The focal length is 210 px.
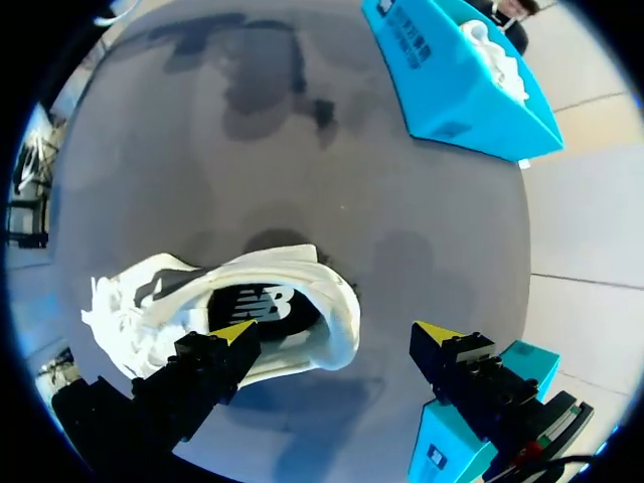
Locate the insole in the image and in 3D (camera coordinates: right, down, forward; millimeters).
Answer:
[264, 302], at (-57, 44, 157)

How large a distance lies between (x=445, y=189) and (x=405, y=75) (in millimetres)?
166

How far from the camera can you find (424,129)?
0.213 meters

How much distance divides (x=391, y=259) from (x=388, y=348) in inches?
4.37

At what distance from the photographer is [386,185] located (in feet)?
0.744

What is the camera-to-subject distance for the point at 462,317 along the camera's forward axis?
26.4 centimetres

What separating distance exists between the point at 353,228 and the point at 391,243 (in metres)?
0.047

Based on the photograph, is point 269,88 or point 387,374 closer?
point 269,88

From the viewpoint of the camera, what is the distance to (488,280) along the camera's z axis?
0.278m

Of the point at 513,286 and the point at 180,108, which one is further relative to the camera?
the point at 513,286

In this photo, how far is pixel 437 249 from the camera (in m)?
0.246

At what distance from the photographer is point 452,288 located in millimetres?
255

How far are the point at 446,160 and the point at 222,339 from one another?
0.312m

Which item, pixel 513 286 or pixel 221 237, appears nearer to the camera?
pixel 221 237

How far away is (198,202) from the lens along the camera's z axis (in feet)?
0.581

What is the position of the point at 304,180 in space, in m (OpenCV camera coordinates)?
(-0.032, -0.067, 0.204)

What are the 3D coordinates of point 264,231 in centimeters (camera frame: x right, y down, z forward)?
(-6.9, -1.5, 19.5)

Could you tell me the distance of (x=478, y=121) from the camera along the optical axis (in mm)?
171
